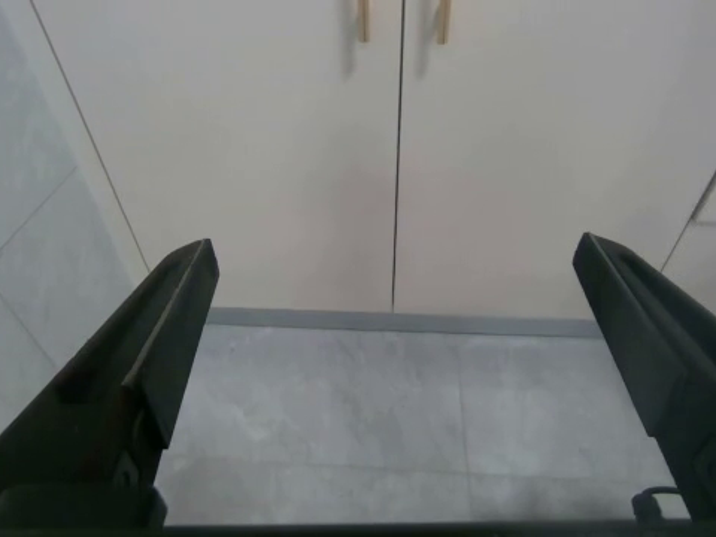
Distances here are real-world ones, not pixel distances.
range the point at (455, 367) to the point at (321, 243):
36.4 centimetres
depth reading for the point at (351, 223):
74.0 centimetres
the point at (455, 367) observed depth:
91.8 centimetres
